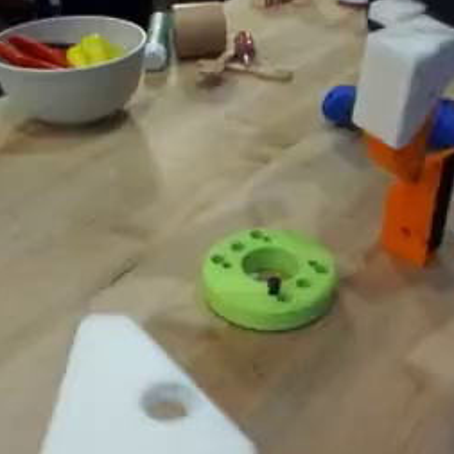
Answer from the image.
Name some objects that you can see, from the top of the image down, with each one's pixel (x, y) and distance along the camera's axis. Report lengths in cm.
- brown cardboard roll: [200, 29], 75.5 cm
- red chili pepper: [26, 45], 65.1 cm
- green round disc: [257, 279], 44.2 cm

